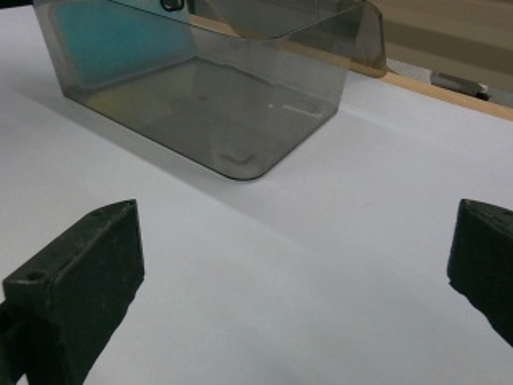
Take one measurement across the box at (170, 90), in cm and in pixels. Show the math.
Actual span ≈ 25.3 cm
Endpoints: (61, 90), (342, 90)
Apparent span = 342 - 61 = 281 px
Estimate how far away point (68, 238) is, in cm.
7.2
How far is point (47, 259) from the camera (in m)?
0.065
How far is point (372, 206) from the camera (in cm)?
24.1
